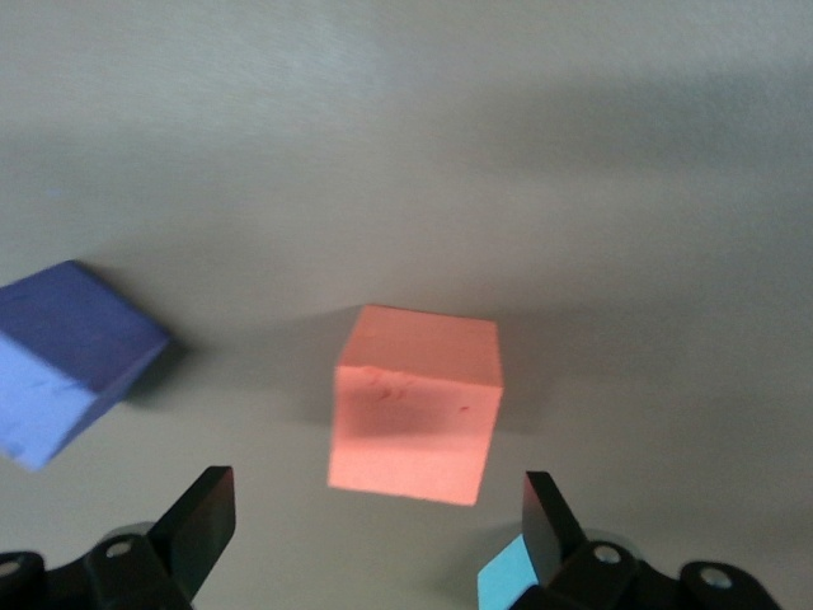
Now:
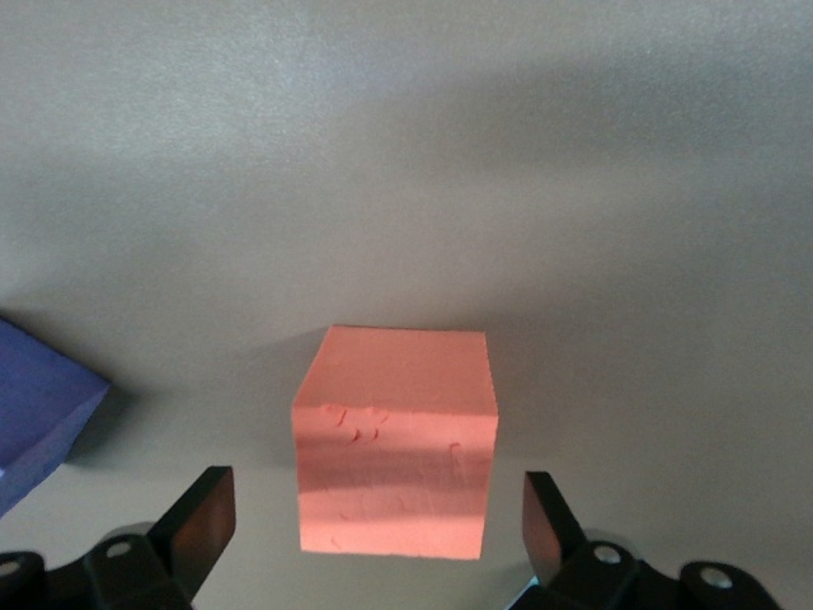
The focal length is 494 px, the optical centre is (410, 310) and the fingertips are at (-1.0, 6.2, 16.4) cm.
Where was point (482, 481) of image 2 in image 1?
[483, 439]
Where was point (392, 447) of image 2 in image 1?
[413, 406]
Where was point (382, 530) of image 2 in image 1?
[398, 474]
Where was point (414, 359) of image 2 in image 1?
[436, 337]
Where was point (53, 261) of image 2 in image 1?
[134, 227]
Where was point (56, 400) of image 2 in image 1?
[128, 346]
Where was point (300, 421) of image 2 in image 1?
[341, 378]
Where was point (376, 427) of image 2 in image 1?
[403, 388]
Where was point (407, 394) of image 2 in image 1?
[430, 364]
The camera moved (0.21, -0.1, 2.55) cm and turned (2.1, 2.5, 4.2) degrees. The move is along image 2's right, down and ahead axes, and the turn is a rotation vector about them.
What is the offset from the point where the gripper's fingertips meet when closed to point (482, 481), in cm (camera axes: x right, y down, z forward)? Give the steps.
Match in image 1: (483, 439)
Lens distortion: small
Without the rotation = (483, 439) rotated by (-2.1, -2.5, -4.2) degrees = (472, 453)
Parallax in y = 453 − 481 = -28 px
Pixels from centre = 453 − 310 = 143 px
Depth = (focal length × move down − pixels from centre × move ahead) / parallax = (494 × (-0.1) − 143 × 2.55) / (-28) = (-49.4 − 364.65) / (-28) = -414.05 / (-28) = 14.8 cm
Right of the camera = (x − centre x) × depth / focal length = (482 − 410) × 14.8 / 494 = 2.2 cm
Down from the camera = (y − centre y) × depth / focal length = (481 − 310) × 14.8 / 494 = 5.1 cm
Offset = (right, down, depth) − fingertips = (2.2, 5.1, 14.8) − (-1.0, 6.2, 16.4) = (3.2, -1.1, -1.6) cm
Would closing now pinch that exact spot? maybe
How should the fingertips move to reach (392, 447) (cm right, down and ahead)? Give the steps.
Match in image 1: (413, 406)
Lens distortion: small
Without the rotation = (413, 406) rotated by (-2.1, -2.5, -4.2) degrees = (399, 425)
Parallax in y = 425 − 447 = -22 px
Pixels from centre = 425 − 310 = 115 px
Depth = (focal length × move down − pixels from centre × move ahead) / parallax = (494 × (-0.1) − 115 × 2.55) / (-22) = (-49.4 − 293.25) / (-22) = -342.65 / (-22) = 15.6 cm
Right of the camera = (x − centre x) × depth / focal length = (392 − 410) × 15.6 / 494 = -0.6 cm
Down from the camera = (y − centre y) × depth / focal length = (447 − 310) × 15.6 / 494 = 4.3 cm
Offset = (right, down, depth) − fingertips = (-0.6, 4.3, 15.6) − (-1.0, 6.2, 16.4) = (0.4, -1.9, -0.8) cm
Would closing now pinch that exact spot? no
